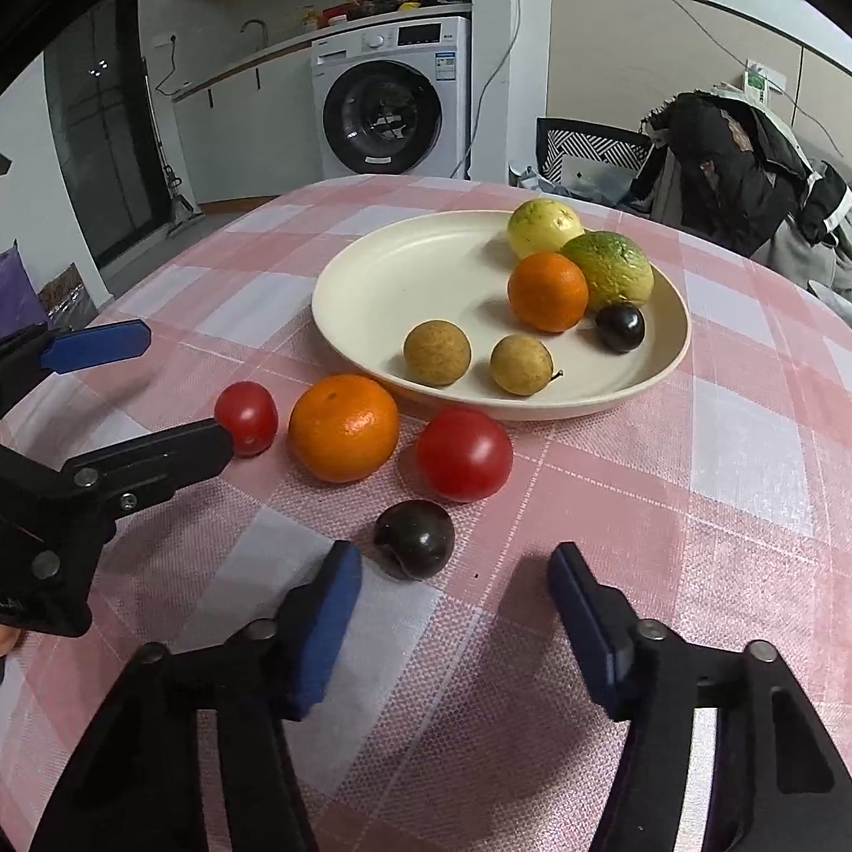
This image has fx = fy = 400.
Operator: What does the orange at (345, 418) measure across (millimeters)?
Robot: 38
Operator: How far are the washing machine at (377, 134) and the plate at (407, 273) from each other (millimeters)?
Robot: 1553
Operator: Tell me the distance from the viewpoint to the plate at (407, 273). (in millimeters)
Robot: 236
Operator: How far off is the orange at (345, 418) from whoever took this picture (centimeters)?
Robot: 12.9
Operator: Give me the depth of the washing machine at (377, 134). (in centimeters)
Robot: 122.2
